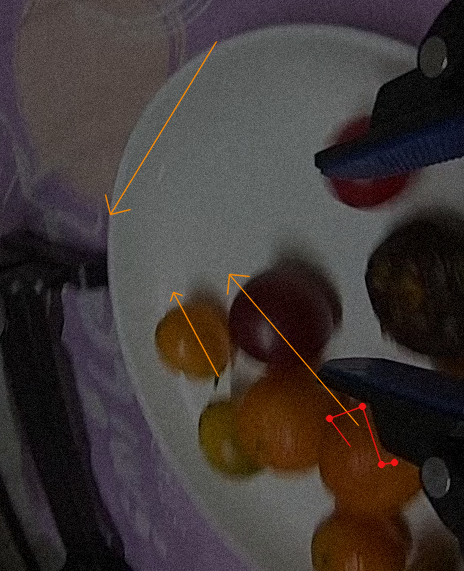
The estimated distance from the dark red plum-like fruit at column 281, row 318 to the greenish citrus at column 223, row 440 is 7.7 cm.
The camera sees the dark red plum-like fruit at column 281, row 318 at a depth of 19.2 cm.
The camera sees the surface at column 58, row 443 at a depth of 41.9 cm.
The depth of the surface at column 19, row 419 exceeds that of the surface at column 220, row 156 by 18.0 cm.
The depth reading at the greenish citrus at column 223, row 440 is 23.8 cm.
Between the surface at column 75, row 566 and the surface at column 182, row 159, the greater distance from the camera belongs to the surface at column 75, row 566.
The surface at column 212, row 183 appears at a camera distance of 23.5 cm.
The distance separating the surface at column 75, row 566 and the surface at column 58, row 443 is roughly 17.3 cm.
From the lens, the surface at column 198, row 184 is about 23.8 cm away.
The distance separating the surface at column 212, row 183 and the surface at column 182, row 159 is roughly 1.7 cm.
